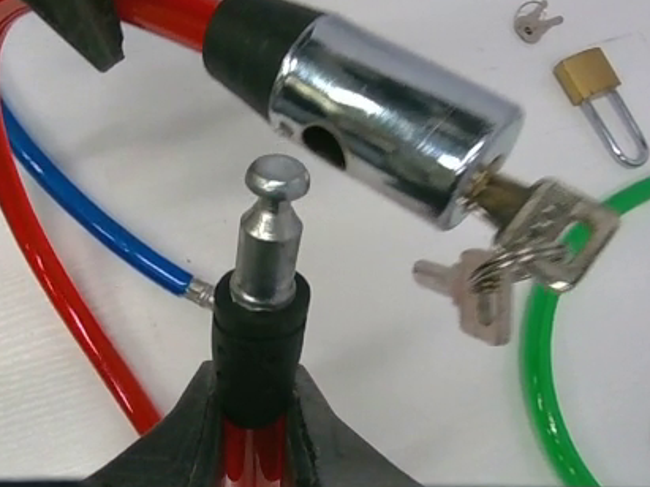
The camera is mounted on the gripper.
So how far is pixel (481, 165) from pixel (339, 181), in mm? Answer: Approximately 223 mm.
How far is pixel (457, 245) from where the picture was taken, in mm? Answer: The camera is 329 mm from pixel (457, 245).
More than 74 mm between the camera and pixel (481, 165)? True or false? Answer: True.
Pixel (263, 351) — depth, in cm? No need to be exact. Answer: Roughly 10 cm.
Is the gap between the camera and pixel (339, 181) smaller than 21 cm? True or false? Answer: False.
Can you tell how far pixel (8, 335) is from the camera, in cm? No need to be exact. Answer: I'd estimate 26 cm.
